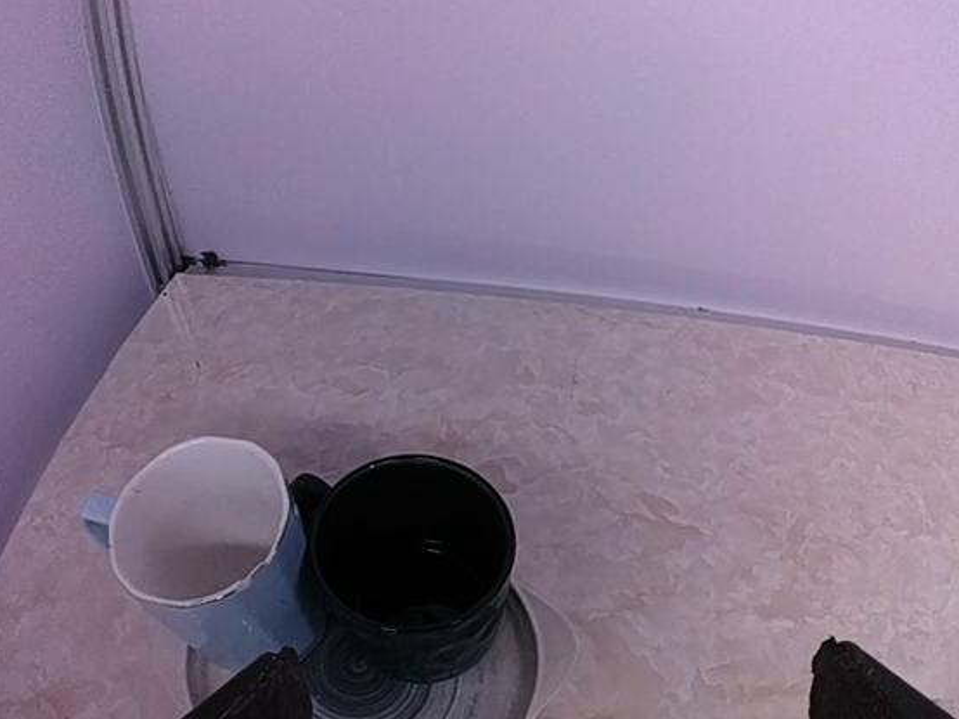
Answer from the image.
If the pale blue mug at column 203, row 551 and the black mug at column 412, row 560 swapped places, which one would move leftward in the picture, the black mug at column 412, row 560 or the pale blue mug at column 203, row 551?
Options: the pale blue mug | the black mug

the black mug

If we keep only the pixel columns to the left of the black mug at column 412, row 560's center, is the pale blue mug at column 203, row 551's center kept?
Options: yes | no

yes

